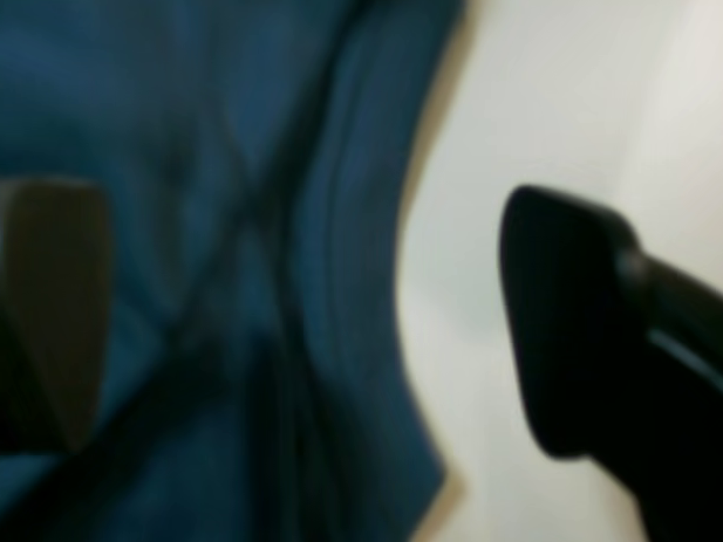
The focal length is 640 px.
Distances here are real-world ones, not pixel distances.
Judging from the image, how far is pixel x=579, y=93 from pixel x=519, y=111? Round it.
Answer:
2 centimetres.
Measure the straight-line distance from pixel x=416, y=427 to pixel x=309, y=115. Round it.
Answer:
8 centimetres.
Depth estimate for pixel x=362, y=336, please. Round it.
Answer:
16 centimetres.
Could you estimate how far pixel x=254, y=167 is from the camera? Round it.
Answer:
14 centimetres.
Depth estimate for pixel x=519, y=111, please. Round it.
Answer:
19 centimetres.
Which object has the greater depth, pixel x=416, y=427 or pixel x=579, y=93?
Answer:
Pixel x=579, y=93.
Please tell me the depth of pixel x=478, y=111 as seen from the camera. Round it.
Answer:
19 centimetres.
